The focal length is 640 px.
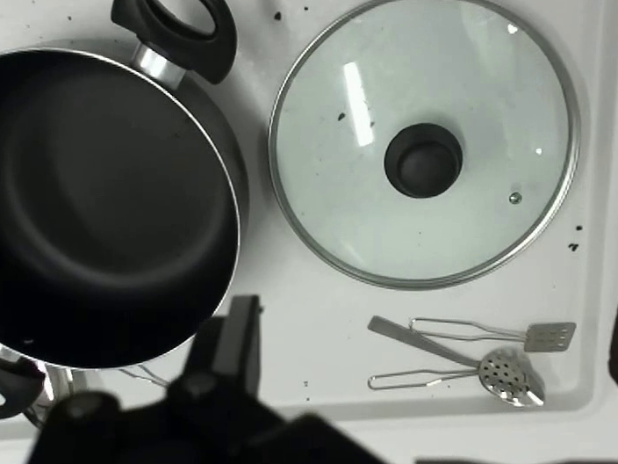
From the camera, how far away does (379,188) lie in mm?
555

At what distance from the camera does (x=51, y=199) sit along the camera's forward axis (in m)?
0.582

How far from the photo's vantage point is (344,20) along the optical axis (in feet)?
1.650

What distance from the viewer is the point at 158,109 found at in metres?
0.543

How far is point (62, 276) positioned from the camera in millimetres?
599

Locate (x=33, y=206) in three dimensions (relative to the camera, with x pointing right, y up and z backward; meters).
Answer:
(-0.248, 0.023, -0.584)

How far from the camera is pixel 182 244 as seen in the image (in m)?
0.589

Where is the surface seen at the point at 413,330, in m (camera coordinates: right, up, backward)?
(0.099, -0.094, -0.607)

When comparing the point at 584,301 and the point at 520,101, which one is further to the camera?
the point at 584,301

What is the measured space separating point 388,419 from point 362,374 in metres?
0.058

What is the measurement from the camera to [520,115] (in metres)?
0.524

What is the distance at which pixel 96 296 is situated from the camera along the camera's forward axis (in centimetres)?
60.1

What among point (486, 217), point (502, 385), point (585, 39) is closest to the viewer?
point (585, 39)

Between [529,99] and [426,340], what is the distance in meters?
0.237

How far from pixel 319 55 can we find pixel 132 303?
0.914 feet

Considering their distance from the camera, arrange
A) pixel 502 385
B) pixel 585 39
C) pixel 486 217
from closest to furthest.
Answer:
pixel 585 39 → pixel 486 217 → pixel 502 385

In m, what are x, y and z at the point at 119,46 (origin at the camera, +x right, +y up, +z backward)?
(-0.152, 0.149, -0.521)

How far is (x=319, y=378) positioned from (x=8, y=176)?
34.2 centimetres

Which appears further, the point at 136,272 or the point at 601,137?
the point at 136,272

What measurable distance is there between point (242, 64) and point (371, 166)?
0.444 feet

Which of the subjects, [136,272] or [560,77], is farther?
[136,272]

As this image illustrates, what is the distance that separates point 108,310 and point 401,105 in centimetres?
32.1

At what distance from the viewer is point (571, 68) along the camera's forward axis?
50.7 centimetres
